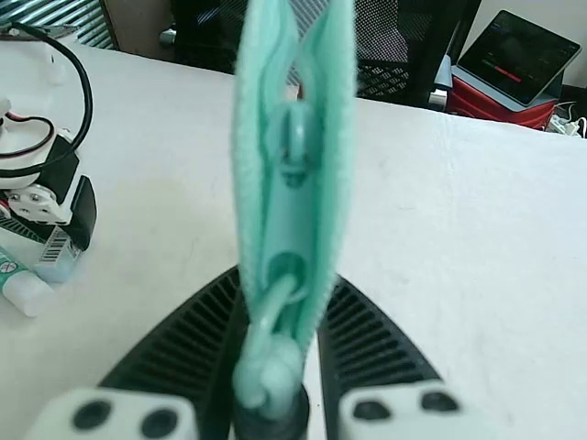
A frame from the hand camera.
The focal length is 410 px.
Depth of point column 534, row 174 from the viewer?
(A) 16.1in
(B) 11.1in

A

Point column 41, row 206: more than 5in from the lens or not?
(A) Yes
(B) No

A

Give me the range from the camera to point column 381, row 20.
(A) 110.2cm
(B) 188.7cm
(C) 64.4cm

C

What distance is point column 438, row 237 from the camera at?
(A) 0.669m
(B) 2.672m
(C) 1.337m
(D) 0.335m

D

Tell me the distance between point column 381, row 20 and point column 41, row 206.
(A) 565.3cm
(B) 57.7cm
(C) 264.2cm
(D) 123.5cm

B

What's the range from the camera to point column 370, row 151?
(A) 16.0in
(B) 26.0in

A

